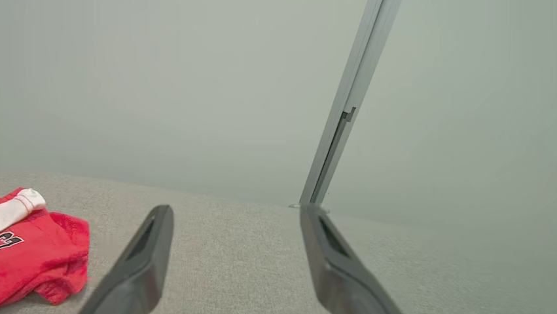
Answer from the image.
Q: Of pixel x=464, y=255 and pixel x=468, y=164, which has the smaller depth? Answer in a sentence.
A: In the depth comparison of pixel x=464, y=255 and pixel x=468, y=164, the closer one is pixel x=464, y=255.
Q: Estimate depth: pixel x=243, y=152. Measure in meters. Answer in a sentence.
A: The depth of pixel x=243, y=152 is 0.749 m.
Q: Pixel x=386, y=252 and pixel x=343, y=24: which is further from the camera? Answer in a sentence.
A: Between pixel x=386, y=252 and pixel x=343, y=24, the more distant from the lens is pixel x=343, y=24.
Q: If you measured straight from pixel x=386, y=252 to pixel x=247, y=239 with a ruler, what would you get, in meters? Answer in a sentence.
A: A string stretched from pixel x=386, y=252 to pixel x=247, y=239 would measure 0.194 m.
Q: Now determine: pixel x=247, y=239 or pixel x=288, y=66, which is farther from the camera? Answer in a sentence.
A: Of pixel x=247, y=239 and pixel x=288, y=66, the more remote from the camera is pixel x=288, y=66.
